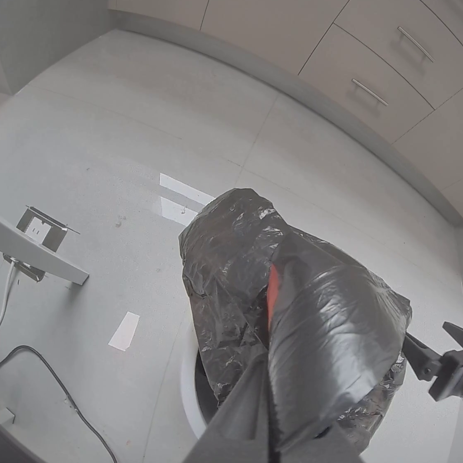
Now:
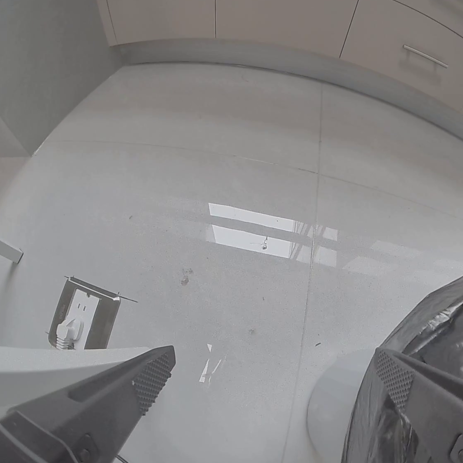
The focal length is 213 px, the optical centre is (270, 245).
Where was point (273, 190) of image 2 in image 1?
[202, 172]
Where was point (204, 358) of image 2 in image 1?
[120, 282]
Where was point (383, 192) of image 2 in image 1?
[292, 193]
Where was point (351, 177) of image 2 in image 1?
[269, 176]
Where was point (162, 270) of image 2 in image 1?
[103, 213]
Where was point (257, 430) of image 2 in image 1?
[148, 345]
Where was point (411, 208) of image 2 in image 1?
[313, 210]
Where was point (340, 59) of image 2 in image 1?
[298, 77]
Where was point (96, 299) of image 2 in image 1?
[48, 226]
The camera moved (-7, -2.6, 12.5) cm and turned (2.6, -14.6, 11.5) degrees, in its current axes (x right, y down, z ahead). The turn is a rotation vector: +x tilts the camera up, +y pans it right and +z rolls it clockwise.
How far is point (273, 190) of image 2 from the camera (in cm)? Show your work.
Same point in image 1: (202, 172)
Lens distortion: too large to triangulate
Estimated depth ≈ 39.2 cm
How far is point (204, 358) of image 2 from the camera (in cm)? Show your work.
Same point in image 1: (120, 282)
Lens distortion: too large to triangulate
Estimated depth ≈ 26.5 cm
